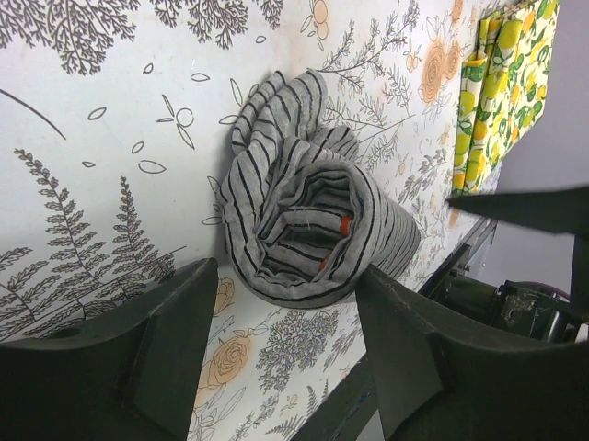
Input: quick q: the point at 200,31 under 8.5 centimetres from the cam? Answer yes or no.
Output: no
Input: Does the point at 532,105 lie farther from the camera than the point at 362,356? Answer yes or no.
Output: yes
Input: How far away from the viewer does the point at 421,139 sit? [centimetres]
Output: 29.7 centimetres
